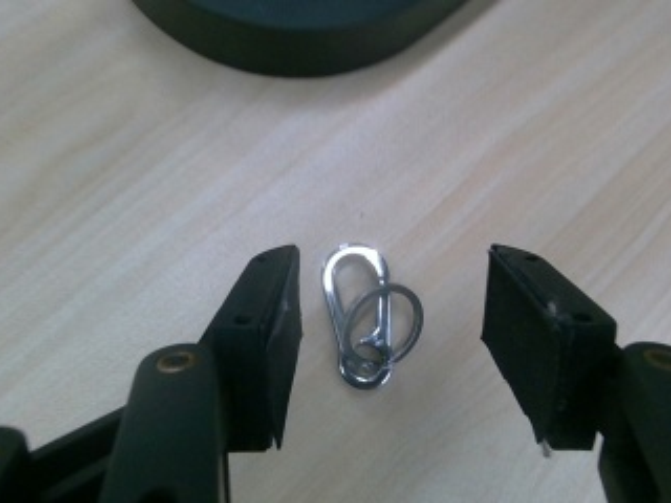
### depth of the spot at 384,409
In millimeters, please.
roughly 152 mm

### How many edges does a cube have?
A cube has 12 edges.

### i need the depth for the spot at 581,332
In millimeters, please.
roughly 70 mm

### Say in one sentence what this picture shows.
A silver carabiner clip with a metal ring lies on a light wood-grain surface between two black gripper fingers.

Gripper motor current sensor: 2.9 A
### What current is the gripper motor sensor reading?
The gripper motor current sensor reads 2.9 A.

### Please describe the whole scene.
Two black gripper fingers reach in from the lower left and lower right over a pale wood-grain surface. A shiny metal clip with a ring lies between them. Part of a dark object with a rounded edge is visible at the top.

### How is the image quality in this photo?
The photo is a little soft and grainy, but lit well enough to make out the main things.

